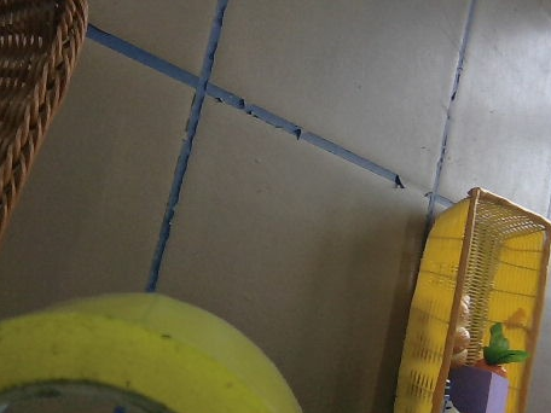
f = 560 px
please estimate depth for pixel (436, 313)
about 68.4 cm
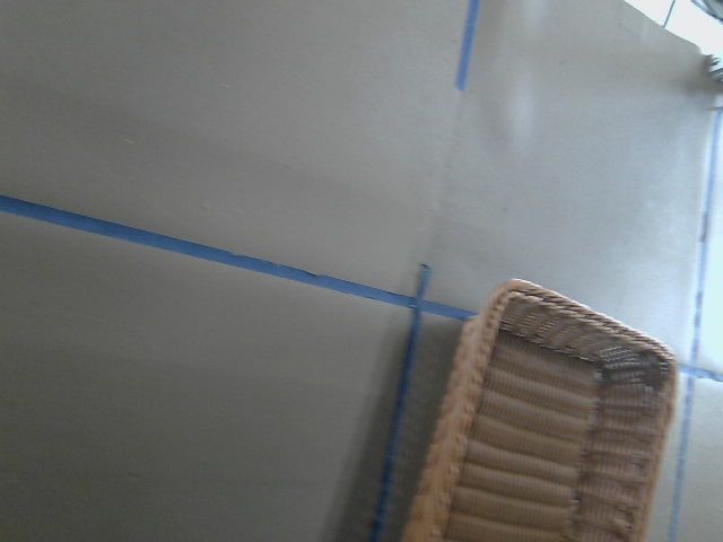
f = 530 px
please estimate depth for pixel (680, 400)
about 61.7 cm
